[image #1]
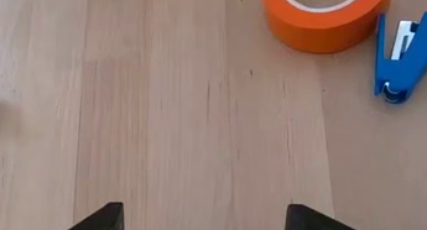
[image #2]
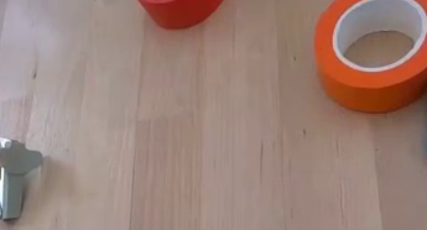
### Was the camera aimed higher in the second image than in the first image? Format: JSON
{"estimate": "yes"}

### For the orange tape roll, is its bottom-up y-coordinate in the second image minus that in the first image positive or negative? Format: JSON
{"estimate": "negative"}

